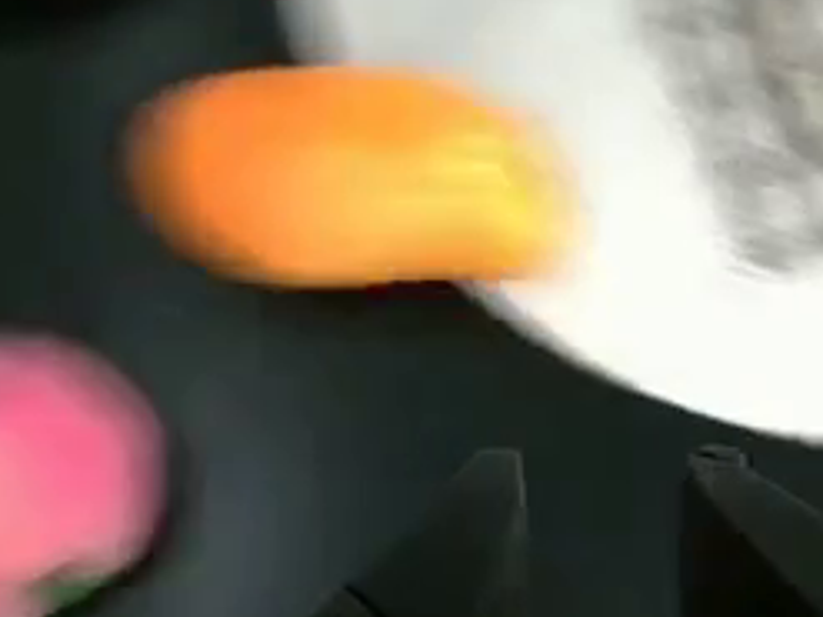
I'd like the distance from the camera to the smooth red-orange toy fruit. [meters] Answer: 0.292 meters
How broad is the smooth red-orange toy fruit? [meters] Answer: 0.062 meters
